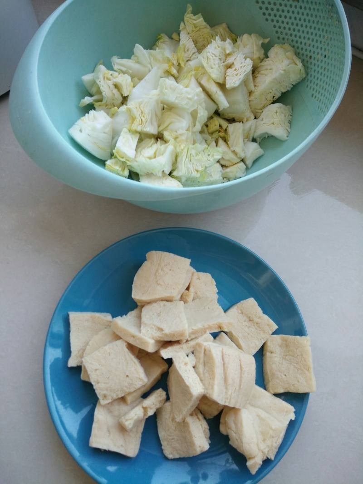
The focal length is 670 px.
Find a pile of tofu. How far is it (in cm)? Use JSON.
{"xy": [190, 369], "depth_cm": 51.5}
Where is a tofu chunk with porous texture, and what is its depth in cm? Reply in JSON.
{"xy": [259, 427], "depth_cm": 51.8}
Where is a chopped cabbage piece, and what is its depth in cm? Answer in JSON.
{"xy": [275, 76], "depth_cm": 56.0}
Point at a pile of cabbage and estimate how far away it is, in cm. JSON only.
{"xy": [188, 105], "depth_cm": 54.7}
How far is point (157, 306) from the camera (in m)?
0.537
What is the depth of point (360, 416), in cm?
57.0
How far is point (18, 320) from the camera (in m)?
0.567
